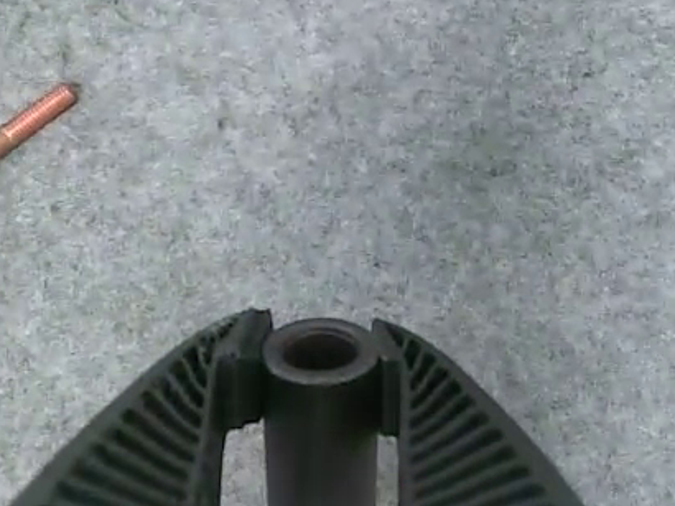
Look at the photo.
measured depth of point (354, 404)	4.8 inches
camera-to-point (504, 243) distance	11.0 inches
point (402, 172) camera depth	11.3 inches
camera depth of point (91, 137)	11.6 inches
Distance (point (348, 284), point (354, 404))	6.2 inches
distance from camera to point (348, 284)	11.0 inches
